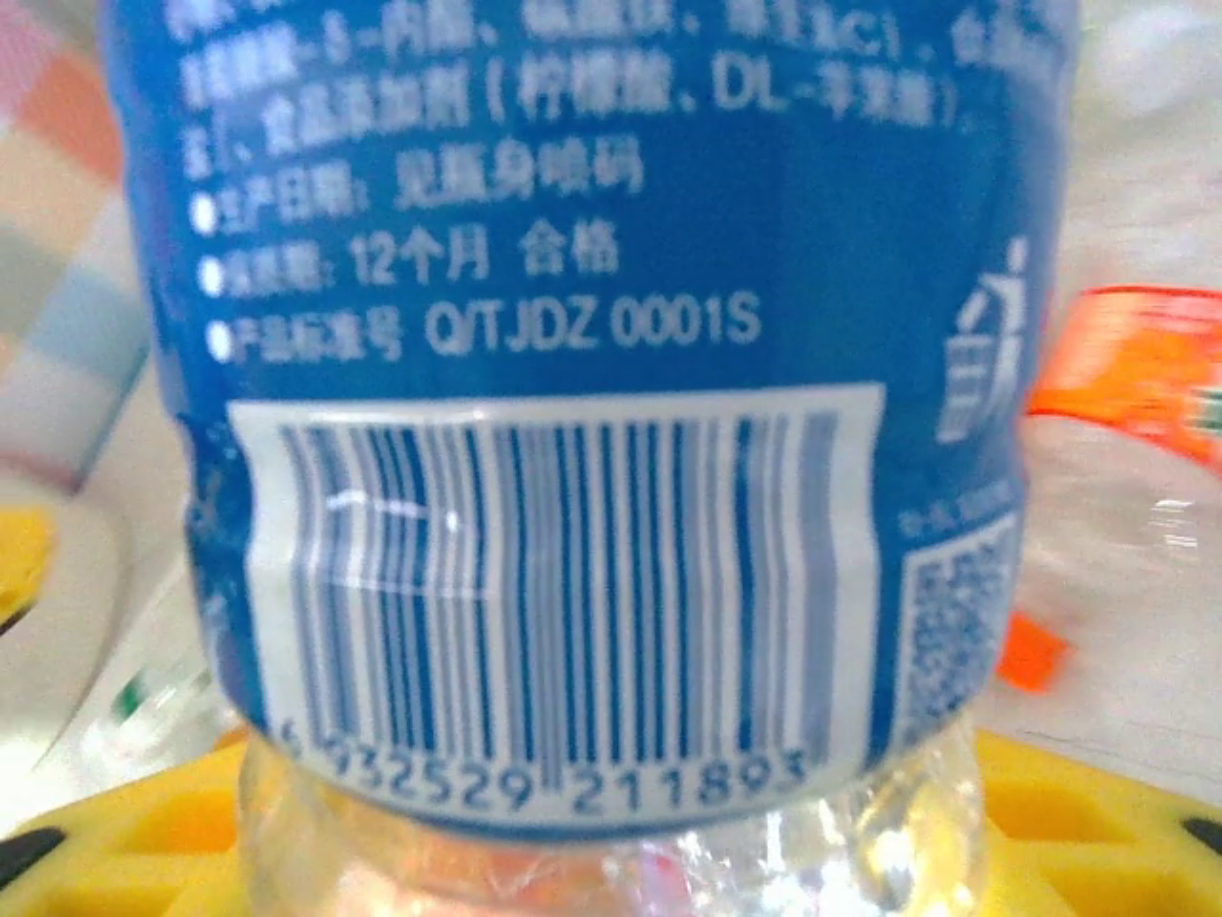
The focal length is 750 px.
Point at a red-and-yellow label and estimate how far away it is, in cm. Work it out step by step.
Pixel: (1135, 367)
Edge pixels: (1127, 433), (1172, 291)
Apparent size = √((1172 − 1127)² + (433 − 291)²) = 149 px
Physical size ≈ 3.9 cm
Depth = focal length × physical size ÷ apparent size = 750 × 3.9 ÷ 149 = 19.6 cm
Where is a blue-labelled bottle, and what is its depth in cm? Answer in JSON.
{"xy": [600, 329], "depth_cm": 5.2}
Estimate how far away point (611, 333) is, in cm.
5.2
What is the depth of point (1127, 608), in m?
0.217
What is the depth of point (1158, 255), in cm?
25.4
